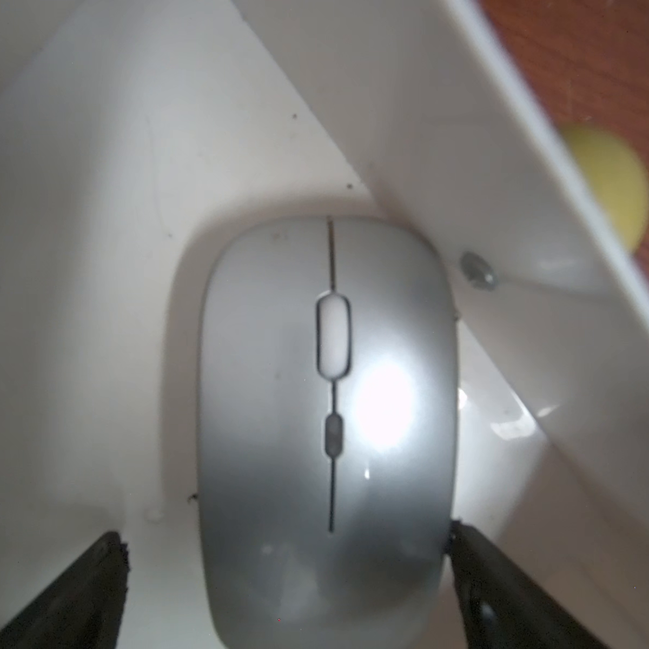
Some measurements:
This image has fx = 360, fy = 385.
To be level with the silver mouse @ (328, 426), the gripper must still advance 0.6cm.
